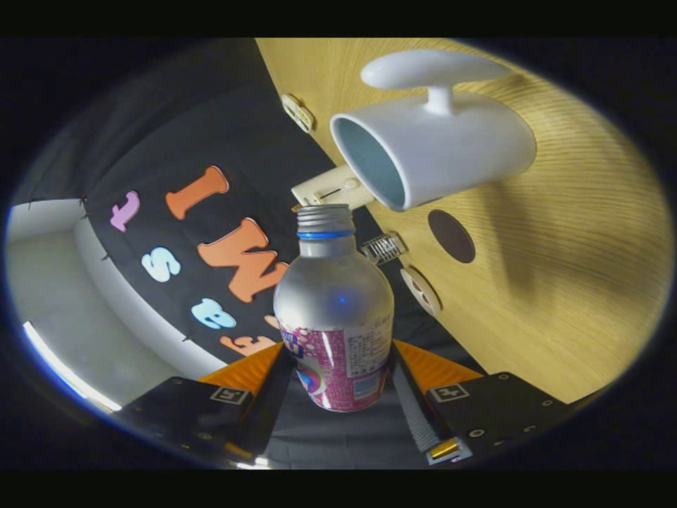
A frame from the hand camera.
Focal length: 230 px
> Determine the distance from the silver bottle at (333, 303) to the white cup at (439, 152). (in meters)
About 0.093 meters.
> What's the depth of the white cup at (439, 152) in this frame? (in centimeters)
Maybe 8.9 centimeters.
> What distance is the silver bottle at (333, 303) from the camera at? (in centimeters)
It's roughly 9.9 centimeters from the lens.
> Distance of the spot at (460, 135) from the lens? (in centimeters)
Somewhere near 8.4 centimeters.
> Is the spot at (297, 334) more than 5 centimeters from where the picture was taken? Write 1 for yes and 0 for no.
1
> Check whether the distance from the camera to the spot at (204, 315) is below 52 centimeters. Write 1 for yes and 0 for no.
0
